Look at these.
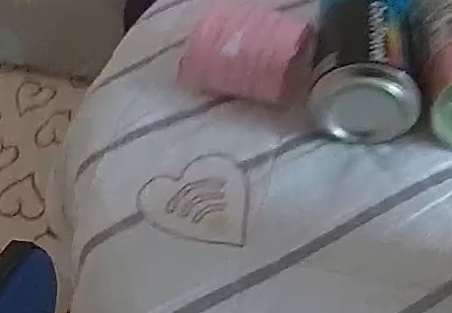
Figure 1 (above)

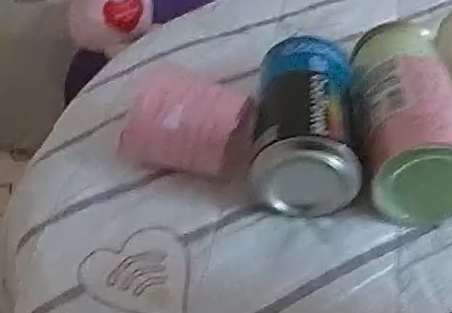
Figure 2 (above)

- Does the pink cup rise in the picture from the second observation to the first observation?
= yes
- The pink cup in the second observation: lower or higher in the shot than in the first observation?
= lower
